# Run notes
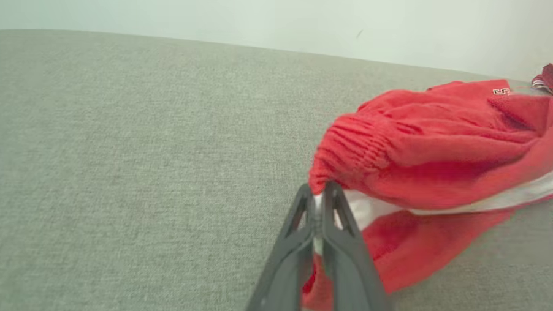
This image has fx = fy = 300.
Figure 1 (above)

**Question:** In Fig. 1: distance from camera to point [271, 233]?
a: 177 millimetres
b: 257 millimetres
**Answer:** a

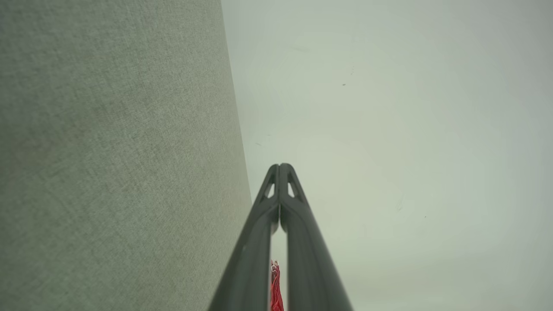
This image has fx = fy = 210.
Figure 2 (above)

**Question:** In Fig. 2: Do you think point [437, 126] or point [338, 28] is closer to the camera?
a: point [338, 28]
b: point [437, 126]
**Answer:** a

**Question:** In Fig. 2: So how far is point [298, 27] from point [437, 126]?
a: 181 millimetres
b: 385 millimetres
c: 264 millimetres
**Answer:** b

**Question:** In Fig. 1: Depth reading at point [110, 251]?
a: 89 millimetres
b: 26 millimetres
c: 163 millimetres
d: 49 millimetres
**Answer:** c

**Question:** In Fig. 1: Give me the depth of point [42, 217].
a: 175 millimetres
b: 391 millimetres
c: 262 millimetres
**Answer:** a

